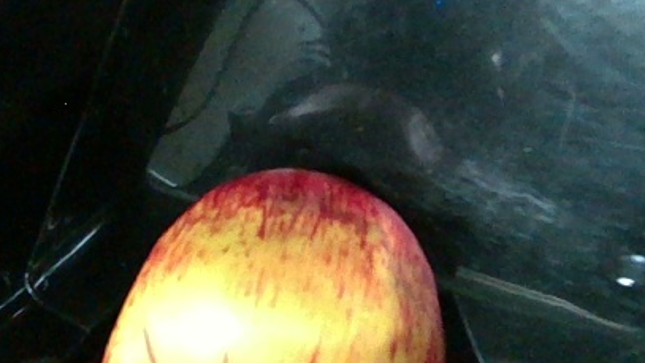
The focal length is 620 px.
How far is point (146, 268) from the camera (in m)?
0.127
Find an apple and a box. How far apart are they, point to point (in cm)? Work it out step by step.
Apple: pixel (273, 335), depth ≈ 10.7 cm
Box: pixel (574, 40), depth ≈ 14.3 cm
Gap across the image ≈ 8.7 cm
Depth gap = 14.3 - 10.7 = 3.6 cm
Total distance = sqrt(gap across the image^2 + depth gap^2) = sqrt(8.7^2 + 3.6^2) = 9.4 cm
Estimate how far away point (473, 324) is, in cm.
16.9
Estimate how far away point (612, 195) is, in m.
0.151
